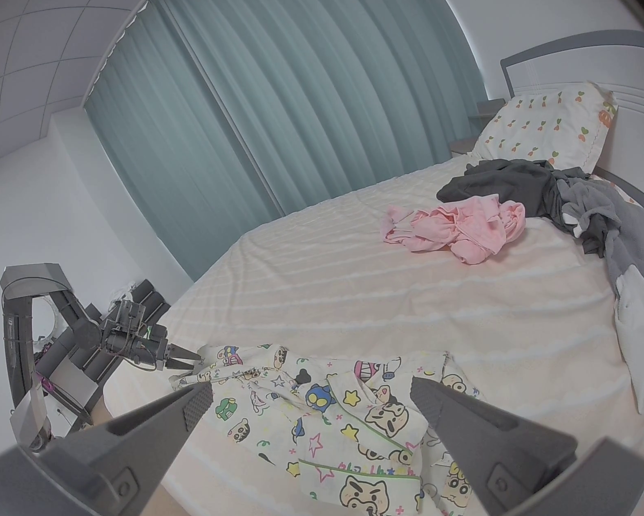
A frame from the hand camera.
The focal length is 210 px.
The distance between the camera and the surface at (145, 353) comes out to 1.1 ft.
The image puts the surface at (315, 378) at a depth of 1.0 ft.
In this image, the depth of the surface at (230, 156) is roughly 5.0 ft.
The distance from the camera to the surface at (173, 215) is 6.4 ft.
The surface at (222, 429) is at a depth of 0.9 ft.
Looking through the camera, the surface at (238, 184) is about 5.4 ft away.
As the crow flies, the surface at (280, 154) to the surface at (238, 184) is 1.5 ft.
